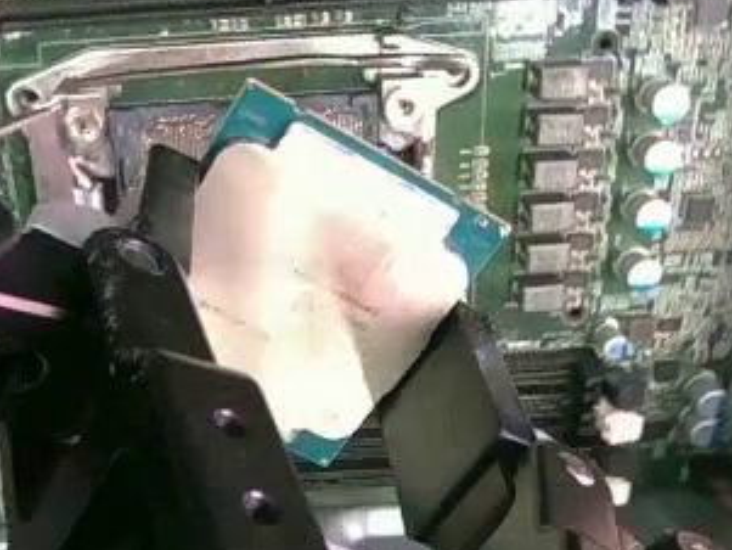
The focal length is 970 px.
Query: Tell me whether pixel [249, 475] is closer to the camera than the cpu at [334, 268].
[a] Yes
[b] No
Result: [a] Yes
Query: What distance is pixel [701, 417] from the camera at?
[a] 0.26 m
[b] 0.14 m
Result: [a] 0.26 m
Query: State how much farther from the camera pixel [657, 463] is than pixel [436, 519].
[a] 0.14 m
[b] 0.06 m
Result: [a] 0.14 m
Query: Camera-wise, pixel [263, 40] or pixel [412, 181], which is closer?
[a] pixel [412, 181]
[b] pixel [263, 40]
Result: [a] pixel [412, 181]
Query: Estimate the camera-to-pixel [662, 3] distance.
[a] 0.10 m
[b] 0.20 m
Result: [b] 0.20 m
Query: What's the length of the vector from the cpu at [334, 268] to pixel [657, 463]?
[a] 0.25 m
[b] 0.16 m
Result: [b] 0.16 m
